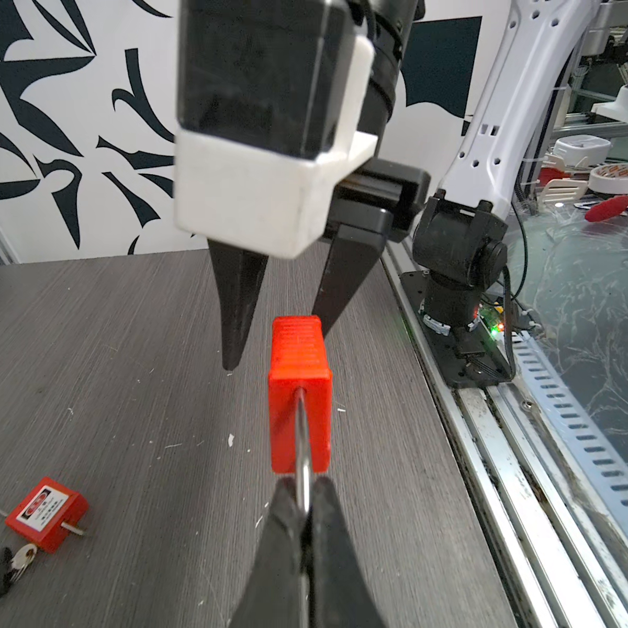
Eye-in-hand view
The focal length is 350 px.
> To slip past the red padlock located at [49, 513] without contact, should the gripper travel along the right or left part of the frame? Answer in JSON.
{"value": "right"}
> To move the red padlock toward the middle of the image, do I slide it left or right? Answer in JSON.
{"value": "right"}
